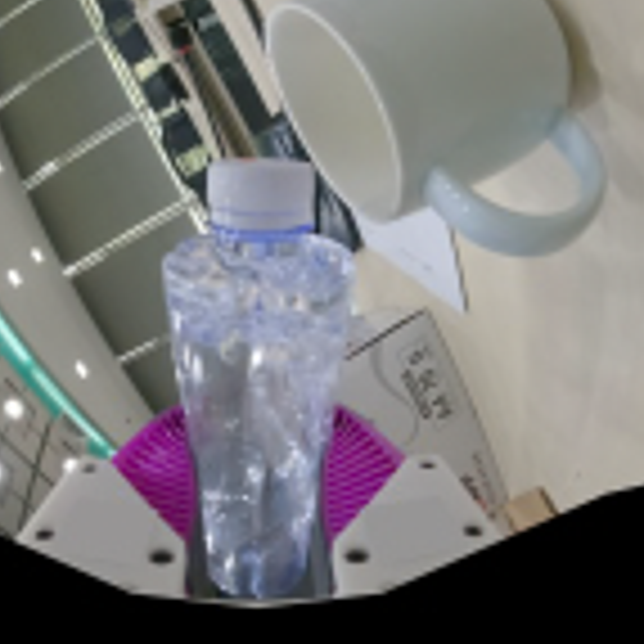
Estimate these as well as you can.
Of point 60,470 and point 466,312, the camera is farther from point 60,470.
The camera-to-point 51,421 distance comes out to 2.85 metres.
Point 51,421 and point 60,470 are 0.51 metres apart.
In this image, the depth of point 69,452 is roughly 2.88 metres.
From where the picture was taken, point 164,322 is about 5.01 metres away.
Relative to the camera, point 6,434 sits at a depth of 2.13 metres.
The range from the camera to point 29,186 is 3.94 metres.
